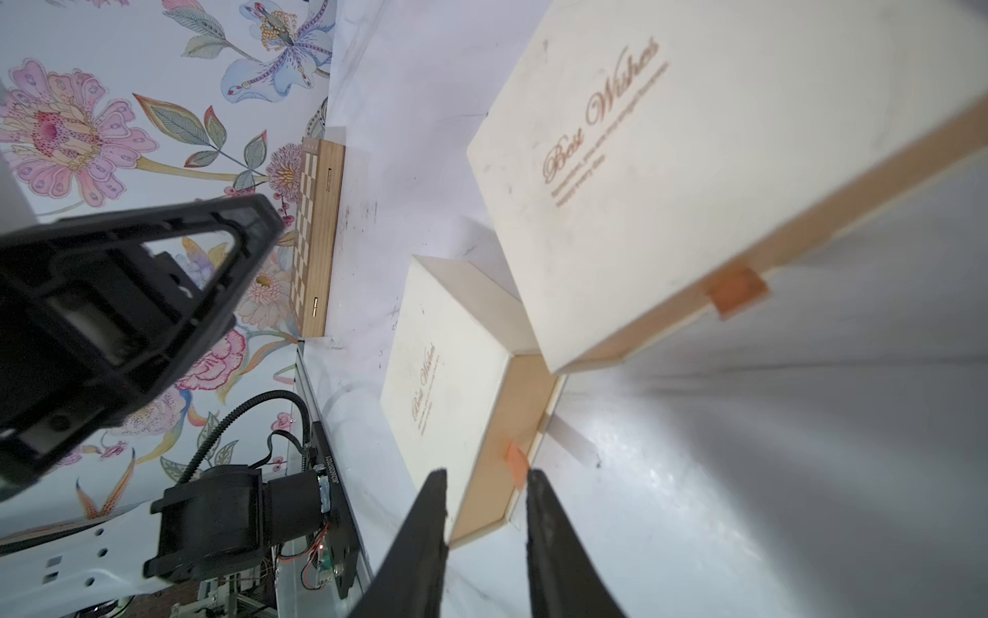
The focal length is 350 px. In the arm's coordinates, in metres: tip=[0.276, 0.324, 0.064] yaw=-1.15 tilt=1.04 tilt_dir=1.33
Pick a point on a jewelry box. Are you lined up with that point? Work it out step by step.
Jewelry box: pixel (444, 375)
Where the gripper would land if lowered straight down: (601, 457)
Error right in the picture ≈ -0.045 m
Error up in the picture ≈ 0.026 m
Picture right, in the arm's axes = (cos(yaw), sin(yaw)) = (cos(-1.15), sin(-1.15)) = (0.408, -0.913)
Picture up, in the arm's axes = (-sin(yaw), cos(yaw)) = (0.913, 0.408)
Move = error right × picture right + error up × picture up = -0.045 × (0.408, -0.913) + 0.026 × (0.913, 0.408) = (0.005, 0.052) m
Target = tip + move = (0.276, 0.324) + (0.005, 0.052) = (0.281, 0.376) m
Distance to move = √(0.005² + 0.052²) = 0.052 m
Lined up (within 0.02 m)? 0.052 ≥ 0.02, so no
